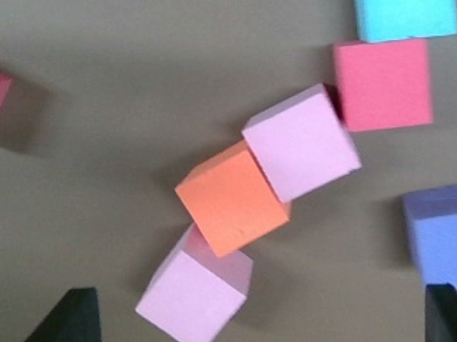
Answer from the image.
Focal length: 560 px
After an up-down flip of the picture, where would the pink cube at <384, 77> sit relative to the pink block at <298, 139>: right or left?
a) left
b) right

b

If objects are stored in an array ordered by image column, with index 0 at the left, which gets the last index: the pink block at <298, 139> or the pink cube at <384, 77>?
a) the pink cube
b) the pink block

a

